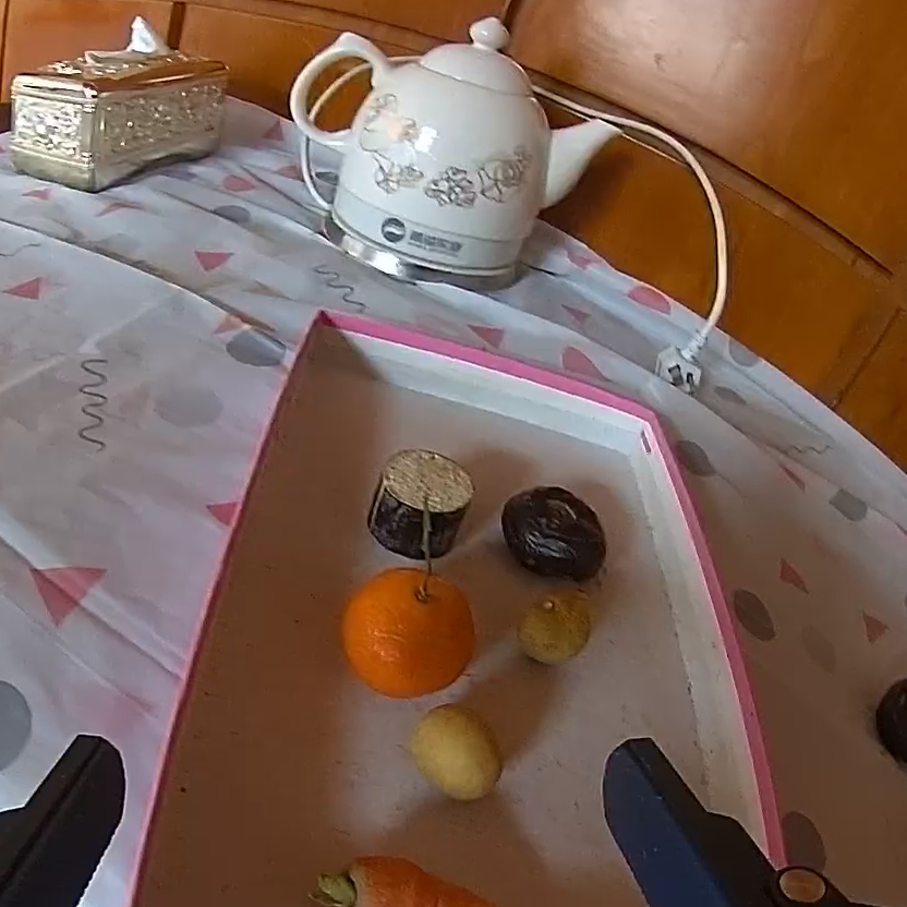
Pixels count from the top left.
If the camera faces along -z, as in OpenGL, which would have the larger z coordinate, the white kettle near (455, 157) or the small greenish-yellow fruit near (455, 748)?
The small greenish-yellow fruit
If an object sitting exactly at the photo's centre swapped places with the silver tissue box near (97, 118), which way would that object move, right or left?
Left
Suppose you set the silver tissue box near (97, 118) and the orange near (407, 620) one over the other. Which one could be fully concealed beneath the other, the orange near (407, 620) or the silver tissue box near (97, 118)?
The orange
